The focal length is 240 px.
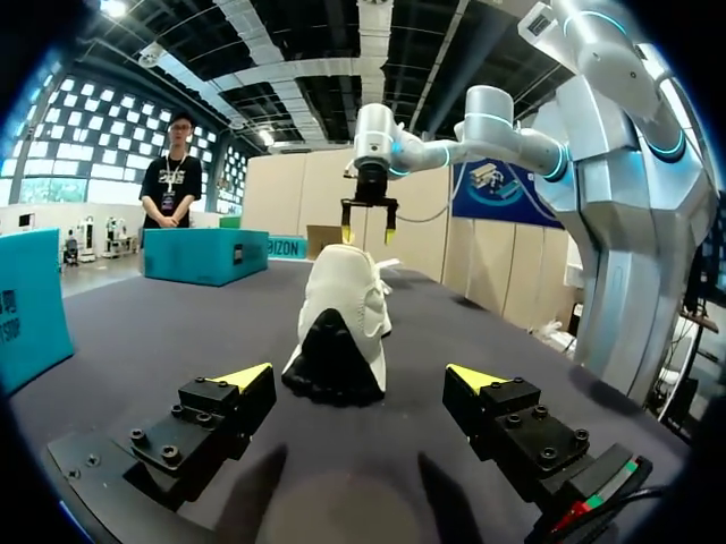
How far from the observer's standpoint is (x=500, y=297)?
2.286 m

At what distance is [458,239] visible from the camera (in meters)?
2.209

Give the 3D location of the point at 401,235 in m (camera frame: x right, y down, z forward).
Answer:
(0.393, -0.418, 2.309)

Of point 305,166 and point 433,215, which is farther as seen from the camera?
point 305,166

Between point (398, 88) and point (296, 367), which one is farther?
point (398, 88)

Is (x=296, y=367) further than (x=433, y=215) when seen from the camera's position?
No

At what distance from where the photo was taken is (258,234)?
731mm

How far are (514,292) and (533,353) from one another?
2.444 meters

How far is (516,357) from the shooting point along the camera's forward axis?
0.263 metres

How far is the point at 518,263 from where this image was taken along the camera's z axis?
218.7 cm

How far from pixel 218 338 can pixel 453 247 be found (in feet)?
7.499

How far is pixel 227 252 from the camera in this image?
1.751ft

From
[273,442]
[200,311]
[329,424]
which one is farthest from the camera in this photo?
[200,311]

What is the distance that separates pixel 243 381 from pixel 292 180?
109.48 inches

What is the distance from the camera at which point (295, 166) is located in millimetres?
2471

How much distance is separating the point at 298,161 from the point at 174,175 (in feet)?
5.037

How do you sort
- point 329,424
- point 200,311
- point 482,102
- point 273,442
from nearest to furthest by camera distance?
point 273,442, point 329,424, point 200,311, point 482,102

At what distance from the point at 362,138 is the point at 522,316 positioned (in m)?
2.676

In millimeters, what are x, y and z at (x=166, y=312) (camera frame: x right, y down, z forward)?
(-320, 57, 295)

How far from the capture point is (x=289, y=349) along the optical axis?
26.1cm

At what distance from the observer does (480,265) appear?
2248 mm

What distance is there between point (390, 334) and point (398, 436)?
201 mm

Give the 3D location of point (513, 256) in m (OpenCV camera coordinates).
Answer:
(1.629, -0.225, 2.190)
